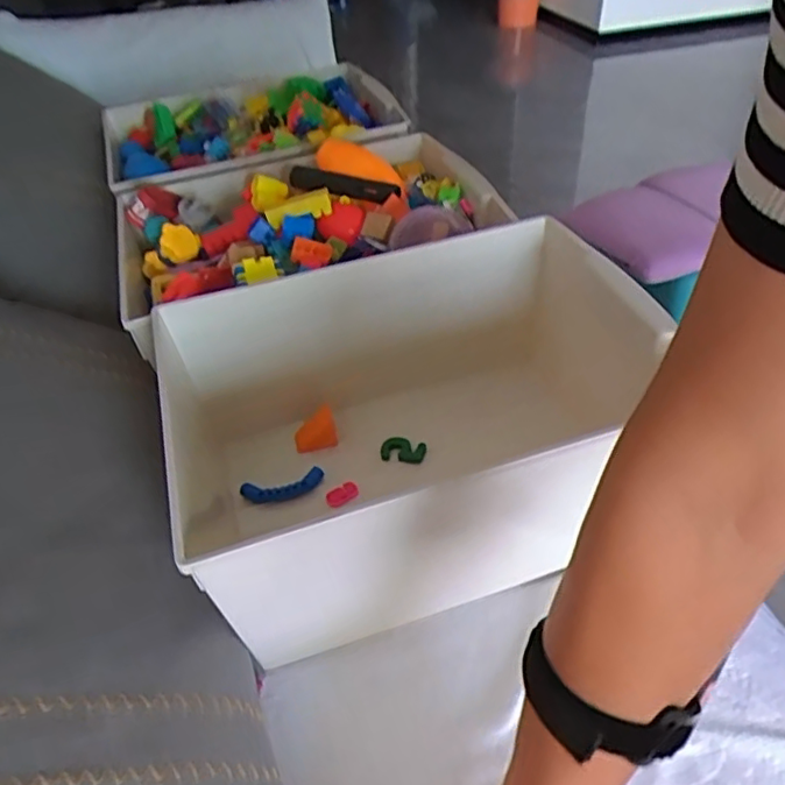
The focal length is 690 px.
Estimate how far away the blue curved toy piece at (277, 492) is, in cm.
67.4
